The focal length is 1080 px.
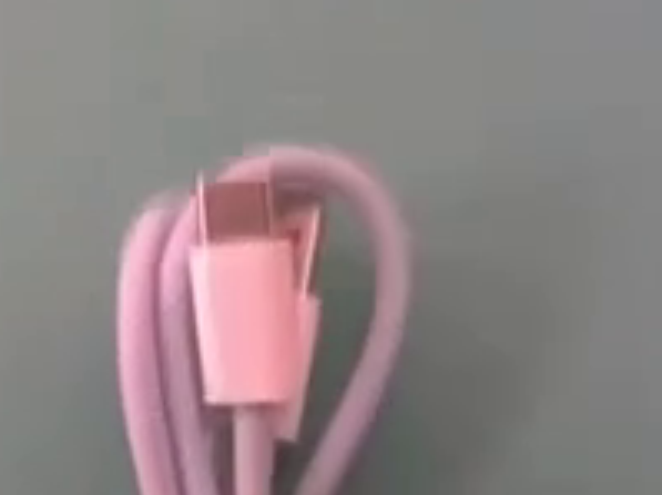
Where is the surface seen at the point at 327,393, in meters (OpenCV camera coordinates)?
(-0.001, 0.018, 0.134)

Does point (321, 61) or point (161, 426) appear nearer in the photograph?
point (161, 426)

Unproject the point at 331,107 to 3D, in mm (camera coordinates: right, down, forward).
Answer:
(-1, -18, 149)

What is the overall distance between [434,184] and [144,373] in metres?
0.047

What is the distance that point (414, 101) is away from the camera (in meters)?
0.149

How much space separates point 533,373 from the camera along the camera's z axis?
13.5cm

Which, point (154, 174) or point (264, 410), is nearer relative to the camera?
point (264, 410)

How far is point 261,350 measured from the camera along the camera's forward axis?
0.119 m

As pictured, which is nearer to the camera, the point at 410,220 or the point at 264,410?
the point at 264,410

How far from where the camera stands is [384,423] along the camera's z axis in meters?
0.134

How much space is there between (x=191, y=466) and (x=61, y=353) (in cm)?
3.2

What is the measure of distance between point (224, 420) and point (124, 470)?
22 mm

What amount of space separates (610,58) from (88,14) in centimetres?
7.1

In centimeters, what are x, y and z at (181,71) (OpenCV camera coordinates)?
(-2.1, -2.4, 15.3)

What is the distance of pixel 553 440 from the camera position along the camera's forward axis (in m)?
0.132

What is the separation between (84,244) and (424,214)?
45mm

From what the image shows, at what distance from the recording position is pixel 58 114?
152 millimetres

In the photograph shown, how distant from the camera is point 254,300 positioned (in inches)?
4.70

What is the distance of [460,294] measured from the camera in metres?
0.139

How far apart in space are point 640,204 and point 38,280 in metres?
0.078

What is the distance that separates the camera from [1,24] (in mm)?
158
